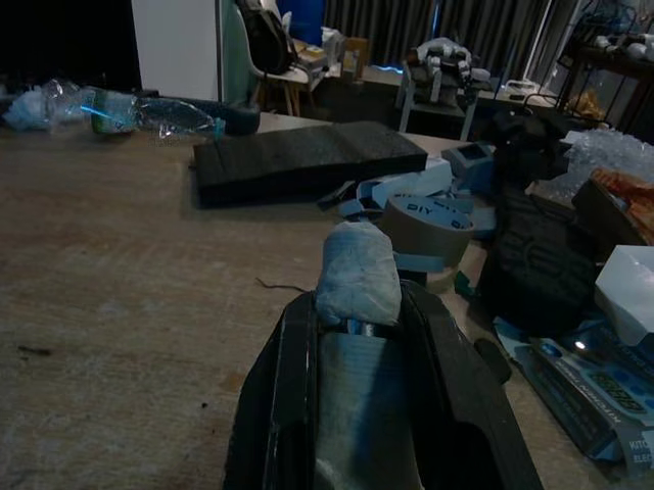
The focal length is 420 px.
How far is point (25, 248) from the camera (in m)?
0.302
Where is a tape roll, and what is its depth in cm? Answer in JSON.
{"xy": [424, 230], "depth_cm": 30.5}
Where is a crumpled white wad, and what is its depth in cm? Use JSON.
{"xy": [357, 272], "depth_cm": 9.7}
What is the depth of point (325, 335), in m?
0.089
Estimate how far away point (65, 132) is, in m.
0.526
